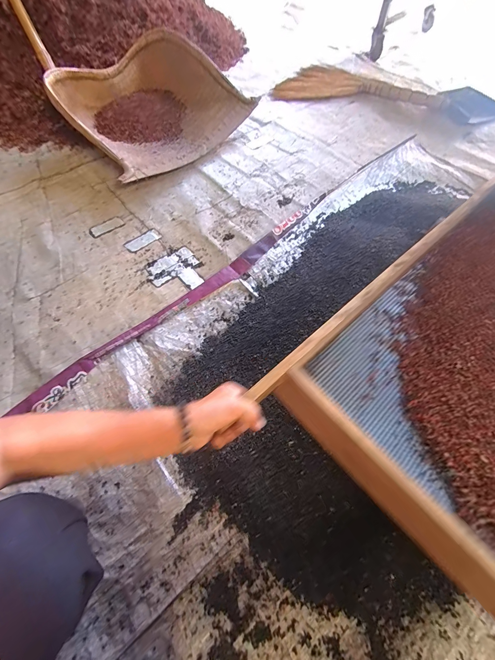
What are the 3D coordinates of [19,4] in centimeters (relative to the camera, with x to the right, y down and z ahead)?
(-77.7, -110.7, 97.7)

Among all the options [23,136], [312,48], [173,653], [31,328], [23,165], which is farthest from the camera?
[312,48]

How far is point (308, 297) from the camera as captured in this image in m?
0.761

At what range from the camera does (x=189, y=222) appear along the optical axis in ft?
3.096

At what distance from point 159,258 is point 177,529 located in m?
0.693

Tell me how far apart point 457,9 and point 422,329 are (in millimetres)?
2146

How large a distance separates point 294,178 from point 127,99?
731mm

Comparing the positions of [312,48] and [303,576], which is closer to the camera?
[303,576]

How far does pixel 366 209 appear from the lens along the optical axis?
3.141 feet

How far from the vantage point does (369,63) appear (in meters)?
1.482

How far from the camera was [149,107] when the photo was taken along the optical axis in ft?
3.765

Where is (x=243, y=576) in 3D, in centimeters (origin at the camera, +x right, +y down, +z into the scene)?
(-0.6, 43.3, 50.4)

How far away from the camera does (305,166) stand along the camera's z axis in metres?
1.095

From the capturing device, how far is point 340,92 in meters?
1.304

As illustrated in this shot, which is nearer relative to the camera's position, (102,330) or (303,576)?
(303,576)

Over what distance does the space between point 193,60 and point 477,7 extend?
1.632m

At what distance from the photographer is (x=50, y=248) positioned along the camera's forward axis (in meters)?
0.869

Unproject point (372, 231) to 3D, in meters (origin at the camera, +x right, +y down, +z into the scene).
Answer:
(0.387, -0.306, 0.887)

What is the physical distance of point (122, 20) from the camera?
3.777 ft

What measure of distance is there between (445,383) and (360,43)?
194.3 centimetres

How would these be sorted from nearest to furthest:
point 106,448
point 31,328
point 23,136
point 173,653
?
point 106,448 → point 173,653 → point 31,328 → point 23,136

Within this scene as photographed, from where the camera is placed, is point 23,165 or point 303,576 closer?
point 303,576

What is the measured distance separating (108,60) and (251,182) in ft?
2.806
